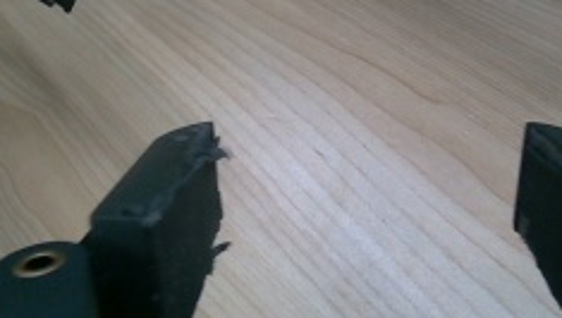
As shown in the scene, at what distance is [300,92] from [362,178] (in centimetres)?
4.9

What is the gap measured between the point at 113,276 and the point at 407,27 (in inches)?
7.26

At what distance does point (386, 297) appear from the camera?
0.530ft

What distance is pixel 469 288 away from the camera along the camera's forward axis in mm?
158

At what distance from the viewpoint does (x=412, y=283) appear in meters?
0.16

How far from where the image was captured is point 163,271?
0.07 m

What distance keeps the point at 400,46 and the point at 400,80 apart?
0.02 meters

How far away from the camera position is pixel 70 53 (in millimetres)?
253

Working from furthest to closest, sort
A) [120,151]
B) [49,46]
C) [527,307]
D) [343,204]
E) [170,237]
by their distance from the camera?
1. [49,46]
2. [120,151]
3. [343,204]
4. [527,307]
5. [170,237]

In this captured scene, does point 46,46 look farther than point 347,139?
Yes

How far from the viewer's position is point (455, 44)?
0.21 metres

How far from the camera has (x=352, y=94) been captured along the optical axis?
207mm

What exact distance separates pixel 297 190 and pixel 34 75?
144mm

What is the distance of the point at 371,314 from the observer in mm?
160

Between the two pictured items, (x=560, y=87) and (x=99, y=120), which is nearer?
(x=560, y=87)

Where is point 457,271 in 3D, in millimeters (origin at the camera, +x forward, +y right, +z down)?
(161, 56, 35)

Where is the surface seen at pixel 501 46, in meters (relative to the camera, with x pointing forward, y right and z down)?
(0.207, 0.092, -0.047)

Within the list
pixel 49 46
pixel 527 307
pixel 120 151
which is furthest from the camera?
pixel 49 46

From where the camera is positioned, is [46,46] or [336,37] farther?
[46,46]

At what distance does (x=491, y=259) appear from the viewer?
0.16 metres

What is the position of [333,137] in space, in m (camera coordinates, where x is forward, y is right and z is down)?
(0.198, 0.020, -0.008)

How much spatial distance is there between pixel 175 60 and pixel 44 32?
7.8 cm

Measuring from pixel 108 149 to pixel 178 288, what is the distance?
0.15m
